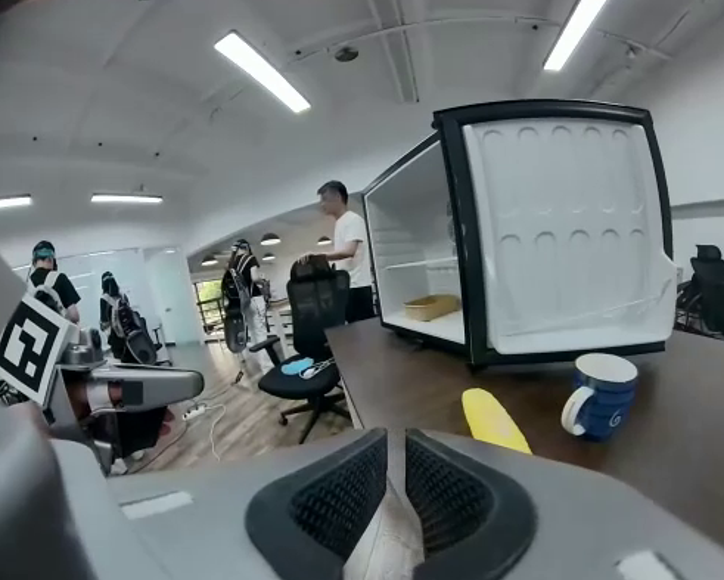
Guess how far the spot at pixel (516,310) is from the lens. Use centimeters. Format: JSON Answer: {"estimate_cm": 32}
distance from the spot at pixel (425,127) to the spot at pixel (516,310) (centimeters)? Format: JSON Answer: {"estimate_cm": 365}
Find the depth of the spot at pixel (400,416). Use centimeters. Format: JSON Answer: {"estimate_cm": 31}
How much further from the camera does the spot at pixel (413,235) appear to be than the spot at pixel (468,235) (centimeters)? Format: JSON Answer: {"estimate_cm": 44}
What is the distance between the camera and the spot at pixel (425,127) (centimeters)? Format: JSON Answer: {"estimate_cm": 291}
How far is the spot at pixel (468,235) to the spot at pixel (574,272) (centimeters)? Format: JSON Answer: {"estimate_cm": 20}
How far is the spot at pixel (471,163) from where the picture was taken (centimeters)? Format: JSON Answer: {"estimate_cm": 32}
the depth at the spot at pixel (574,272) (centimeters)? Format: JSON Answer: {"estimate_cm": 27}
